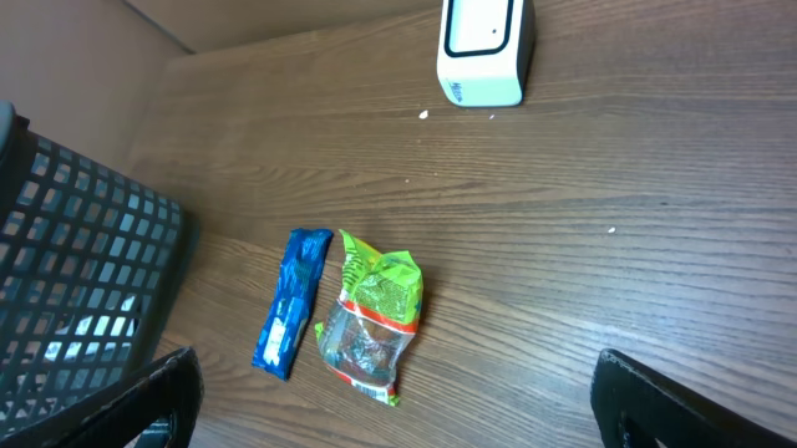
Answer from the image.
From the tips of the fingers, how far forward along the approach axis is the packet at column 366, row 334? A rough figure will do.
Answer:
Roughly 246 mm
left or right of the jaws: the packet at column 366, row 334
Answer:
Left
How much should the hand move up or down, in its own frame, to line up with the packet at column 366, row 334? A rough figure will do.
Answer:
Down 196 mm
